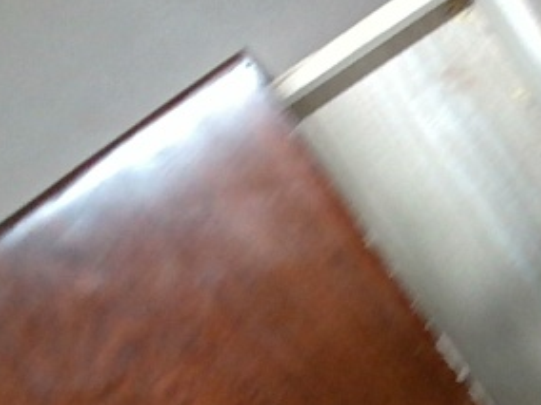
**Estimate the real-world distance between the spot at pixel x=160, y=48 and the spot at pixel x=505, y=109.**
23.9 cm

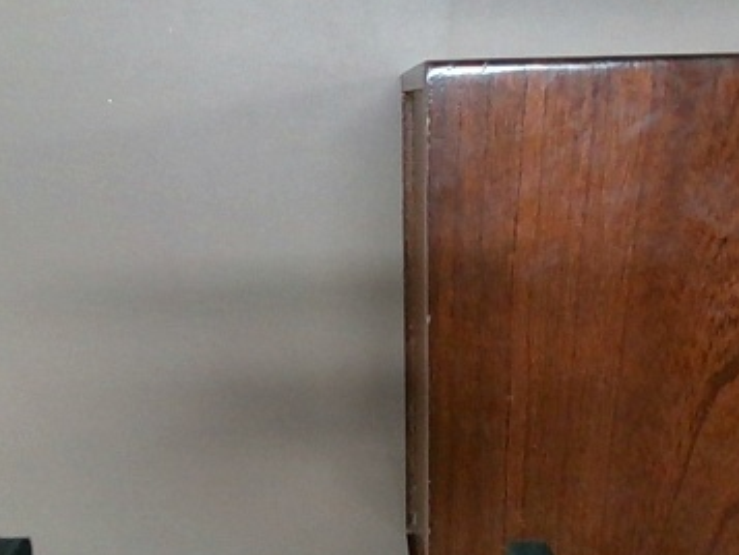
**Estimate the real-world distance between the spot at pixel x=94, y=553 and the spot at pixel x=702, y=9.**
58.9 cm

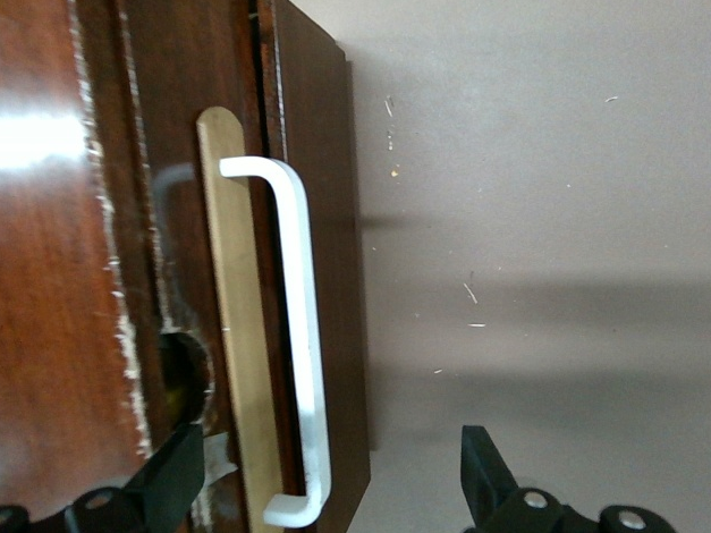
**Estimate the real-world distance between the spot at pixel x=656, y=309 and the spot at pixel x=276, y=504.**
25.4 cm

